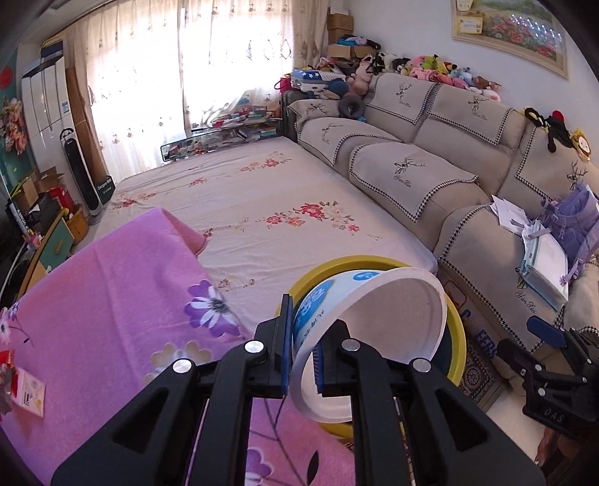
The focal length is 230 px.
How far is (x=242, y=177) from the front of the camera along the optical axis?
1.527 metres

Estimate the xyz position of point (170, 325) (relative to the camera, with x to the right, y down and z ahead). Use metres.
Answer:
(-0.120, 0.075, 0.185)

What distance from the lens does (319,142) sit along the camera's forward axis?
1.580 meters

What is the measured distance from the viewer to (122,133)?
169.4cm

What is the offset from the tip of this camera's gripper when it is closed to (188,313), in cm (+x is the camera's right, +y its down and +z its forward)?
(-10.2, 2.9, 6.4)

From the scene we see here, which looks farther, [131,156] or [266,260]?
[131,156]

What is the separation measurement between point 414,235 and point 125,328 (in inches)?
45.24

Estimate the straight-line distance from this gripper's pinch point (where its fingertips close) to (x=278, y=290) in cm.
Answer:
72.2

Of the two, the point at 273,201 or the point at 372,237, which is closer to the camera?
the point at 372,237

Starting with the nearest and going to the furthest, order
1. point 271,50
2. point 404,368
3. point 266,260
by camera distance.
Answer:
point 404,368, point 266,260, point 271,50

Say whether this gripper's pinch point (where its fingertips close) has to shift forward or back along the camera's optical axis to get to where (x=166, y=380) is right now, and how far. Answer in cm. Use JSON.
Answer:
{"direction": "back", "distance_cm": 7.8}

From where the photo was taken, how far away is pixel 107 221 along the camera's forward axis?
1226 millimetres

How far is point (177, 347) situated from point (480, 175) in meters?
1.533

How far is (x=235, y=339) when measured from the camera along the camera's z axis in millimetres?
184

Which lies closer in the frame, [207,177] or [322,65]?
[207,177]

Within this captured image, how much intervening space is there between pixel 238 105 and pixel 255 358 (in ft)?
8.847

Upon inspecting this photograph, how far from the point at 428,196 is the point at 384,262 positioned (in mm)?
773

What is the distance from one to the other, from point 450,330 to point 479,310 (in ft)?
2.527

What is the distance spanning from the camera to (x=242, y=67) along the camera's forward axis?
1872 millimetres

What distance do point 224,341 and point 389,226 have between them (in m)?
1.080

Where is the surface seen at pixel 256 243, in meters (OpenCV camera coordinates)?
(-0.184, -0.012, 1.027)

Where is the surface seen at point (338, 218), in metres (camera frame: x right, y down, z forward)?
(0.213, -0.144, 1.164)

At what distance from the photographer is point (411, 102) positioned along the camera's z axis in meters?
1.337

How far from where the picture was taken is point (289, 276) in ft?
2.913

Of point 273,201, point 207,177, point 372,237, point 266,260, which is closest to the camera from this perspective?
point 266,260

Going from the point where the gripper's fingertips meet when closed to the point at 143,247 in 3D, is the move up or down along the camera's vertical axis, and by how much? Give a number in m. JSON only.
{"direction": "up", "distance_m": 0.033}

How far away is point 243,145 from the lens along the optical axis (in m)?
2.025
